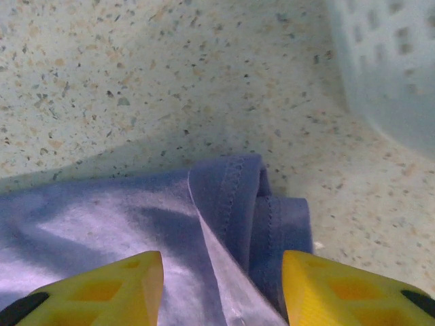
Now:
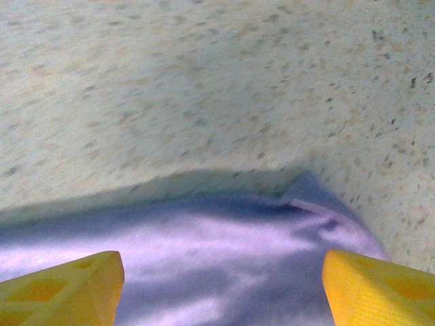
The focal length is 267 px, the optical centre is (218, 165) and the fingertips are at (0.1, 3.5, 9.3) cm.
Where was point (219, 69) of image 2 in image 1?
[139, 49]
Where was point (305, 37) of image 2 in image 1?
[219, 18]
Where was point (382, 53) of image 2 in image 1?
[287, 34]
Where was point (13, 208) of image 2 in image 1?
out of view
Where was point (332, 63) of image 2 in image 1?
[245, 42]
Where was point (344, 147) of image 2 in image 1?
[264, 119]
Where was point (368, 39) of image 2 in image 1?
[274, 20]
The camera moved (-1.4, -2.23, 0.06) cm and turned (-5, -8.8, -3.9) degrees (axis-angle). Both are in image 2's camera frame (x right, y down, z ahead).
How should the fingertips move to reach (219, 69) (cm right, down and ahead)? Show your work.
Same point in image 1: (139, 49)
Lens distortion: small
With the camera's turn undone = (139, 49) rotated by (5, 8.8, 3.9) degrees = (188, 20)
Shift in y = 20 − 69 = -49 px
Pixels from centre = 20 − 165 = -145 px
Depth = (focal length × move down − pixels from centre × move ahead) ÷ shift = (267 × (-2.23) − (-145) × 0.06) ÷ (-49) = (-595.41 − (-8.7)) ÷ (-49) = -586.71 ÷ (-49) = 12.0 cm
Right of the camera = (x − centre x) × depth ÷ focal length = (219 − 218) × 12.0 ÷ 267 = 0.0 cm
Down from the camera = (y − centre y) × depth ÷ focal length = (69 − 165) × 12.0 ÷ 267 = -4.3 cm
Offset = (right, down, depth) − fingertips = (0.0, -4.3, 12.0) − (0.1, 3.5, 9.3) = (-0.1, -7.8, 2.7) cm
If I closed now, would that point be between the fingertips? no
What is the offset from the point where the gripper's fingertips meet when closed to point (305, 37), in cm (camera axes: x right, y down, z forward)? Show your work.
Same point in image 1: (219, 18)
Lens distortion: small
With the camera's turn undone = (219, 18) rotated by (5, 8.8, 3.9) degrees = (273, -15)
Shift in y = -15 − 37 = -52 px
Pixels from centre = -15 − 165 = -180 px
Depth = (focal length × move down − pixels from centre × move ahead) ÷ shift = (267 × (-2.23) − (-180) × 0.06) ÷ (-52) = (-595.41 − (-10.8)) ÷ (-52) = -584.61 ÷ (-52) = 11.2 cm
Right of the camera = (x − centre x) × depth ÷ focal length = (305 − 218) × 11.2 ÷ 267 = 3.6 cm
Down from the camera = (y − centre y) × depth ÷ focal length = (37 − 165) × 11.2 ÷ 267 = -5.4 cm
Offset = (right, down, depth) − fingertips = (3.6, -5.4, 11.2) − (0.1, 3.5, 9.3) = (3.5, -8.9, 1.9) cm
If I closed now, would that point be between the fingertips? no
